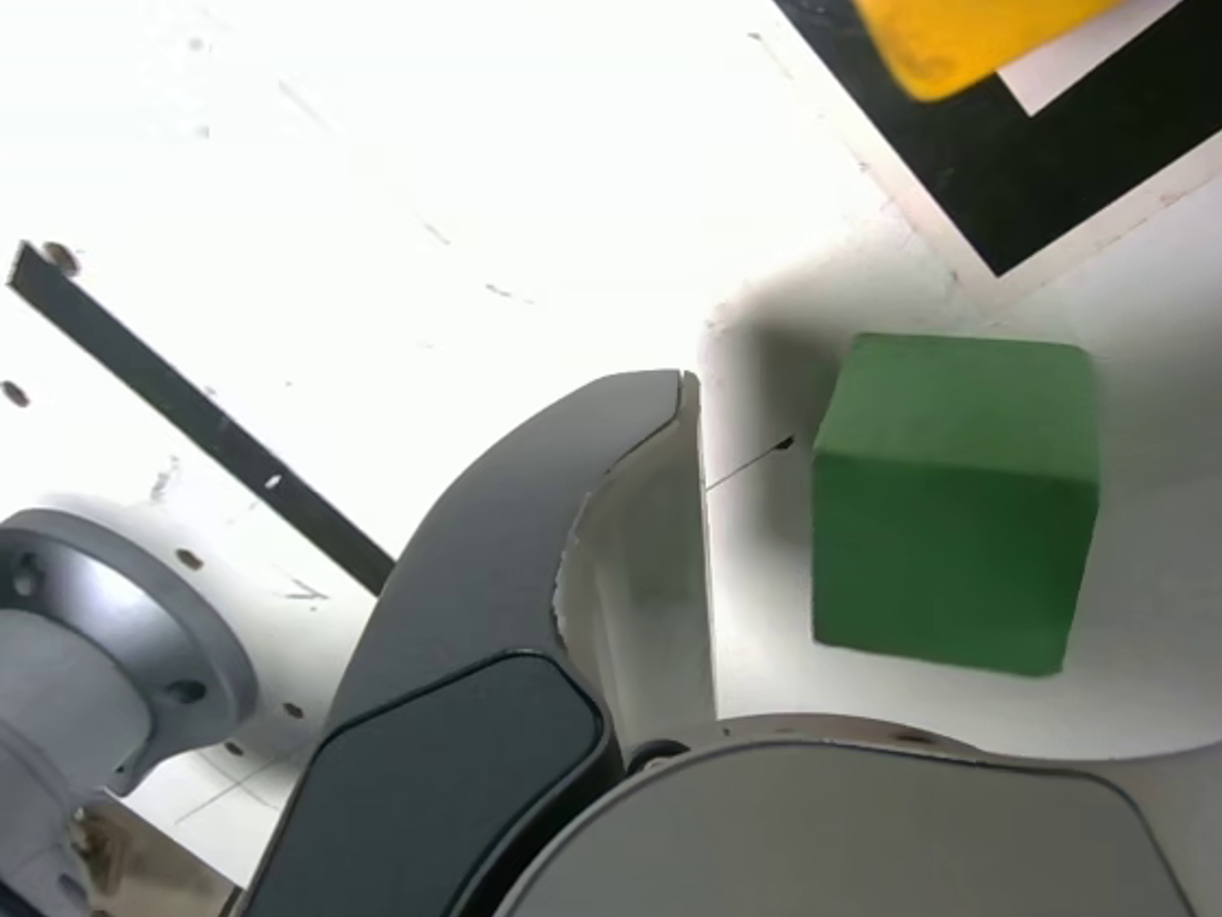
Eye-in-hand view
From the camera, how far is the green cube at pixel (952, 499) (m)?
0.119 meters
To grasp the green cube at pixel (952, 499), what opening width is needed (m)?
0.038 meters
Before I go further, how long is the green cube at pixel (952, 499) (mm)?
54 millimeters
